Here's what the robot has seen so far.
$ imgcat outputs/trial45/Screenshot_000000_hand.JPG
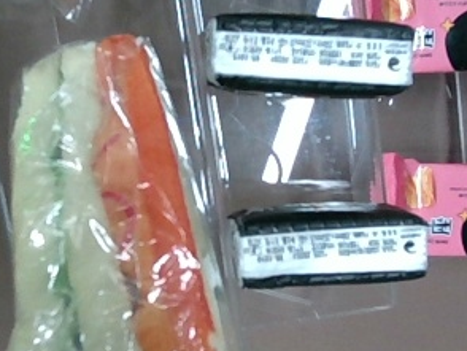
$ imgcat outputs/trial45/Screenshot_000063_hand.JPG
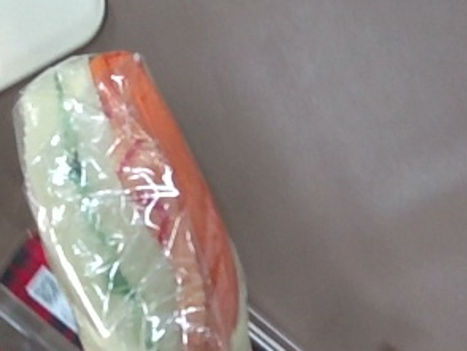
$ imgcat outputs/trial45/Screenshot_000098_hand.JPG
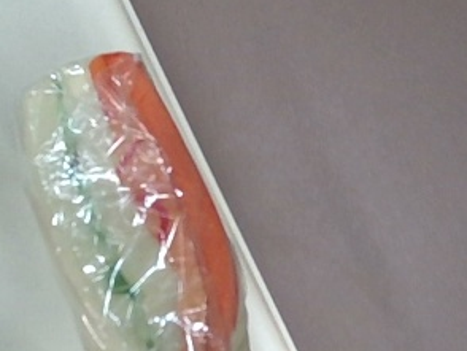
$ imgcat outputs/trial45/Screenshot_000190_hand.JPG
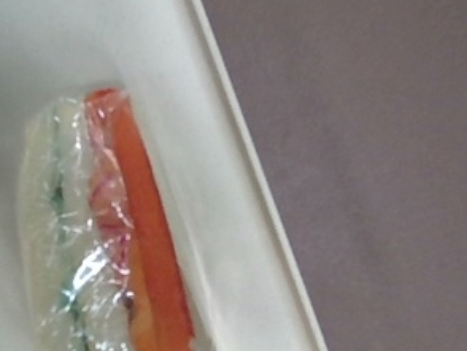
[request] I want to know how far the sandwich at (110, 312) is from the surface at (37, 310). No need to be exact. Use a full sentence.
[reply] The real-world distance between the sandwich at (110, 312) and the surface at (37, 310) is approximately 1 in.
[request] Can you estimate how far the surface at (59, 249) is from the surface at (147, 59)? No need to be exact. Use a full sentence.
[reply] The real-world distance between the surface at (147, 59) and the surface at (59, 249) is approximately 3 in.
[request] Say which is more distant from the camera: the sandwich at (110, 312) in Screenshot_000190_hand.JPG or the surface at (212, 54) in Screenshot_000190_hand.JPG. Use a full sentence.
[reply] Given the sandwich at (110, 312) in Screenshot_000190_hand.JPG and the surface at (212, 54) in Screenshot_000190_hand.JPG, the farther one from the lens is the surface at (212, 54) in Screenshot_000190_hand.JPG.
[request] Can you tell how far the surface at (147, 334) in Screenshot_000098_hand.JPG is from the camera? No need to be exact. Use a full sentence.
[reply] Along the camera's viewing axis, the surface at (147, 334) in Screenshot_000098_hand.JPG is 6 in out.
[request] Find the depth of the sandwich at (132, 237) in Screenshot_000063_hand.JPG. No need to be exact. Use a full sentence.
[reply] In camera coordinates, the sandwich at (132, 237) in Screenshot_000063_hand.JPG has a depth of 6 in.
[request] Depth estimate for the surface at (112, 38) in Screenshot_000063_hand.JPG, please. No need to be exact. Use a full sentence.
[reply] The camera depth at the surface at (112, 38) in Screenshot_000063_hand.JPG is 18 in.
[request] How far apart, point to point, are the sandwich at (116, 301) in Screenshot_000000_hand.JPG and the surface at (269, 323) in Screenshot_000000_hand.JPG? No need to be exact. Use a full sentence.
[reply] The distance of the sandwich at (116, 301) in Screenshot_000000_hand.JPG from the surface at (269, 323) in Screenshot_000000_hand.JPG is about 10 in.
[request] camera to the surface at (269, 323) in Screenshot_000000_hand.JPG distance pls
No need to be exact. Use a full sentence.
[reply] The distance between the lens and the surface at (269, 323) in Screenshot_000000_hand.JPG is 15 in.
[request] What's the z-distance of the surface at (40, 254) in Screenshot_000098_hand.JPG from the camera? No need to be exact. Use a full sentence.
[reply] The distance from the camera to the surface at (40, 254) in Screenshot_000098_hand.JPG is 12 in.
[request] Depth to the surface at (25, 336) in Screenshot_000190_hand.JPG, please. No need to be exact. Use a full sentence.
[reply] Looking through the camera, the surface at (25, 336) in Screenshot_000190_hand.JPG is about 10 in away.
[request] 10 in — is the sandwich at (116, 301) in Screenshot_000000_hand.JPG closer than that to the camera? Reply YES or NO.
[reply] YES
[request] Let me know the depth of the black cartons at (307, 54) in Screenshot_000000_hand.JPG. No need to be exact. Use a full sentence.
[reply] The z-distance from the camera to the black cartons at (307, 54) in Screenshot_000000_hand.JPG is 9 in.
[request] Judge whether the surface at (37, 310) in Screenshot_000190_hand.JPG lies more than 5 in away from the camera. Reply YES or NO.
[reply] YES
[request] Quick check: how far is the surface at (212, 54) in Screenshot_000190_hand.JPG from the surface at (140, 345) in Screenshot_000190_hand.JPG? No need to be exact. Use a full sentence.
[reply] The distance from the surface at (212, 54) in Screenshot_000190_hand.JPG to the surface at (140, 345) in Screenshot_000190_hand.JPG is 5 in.
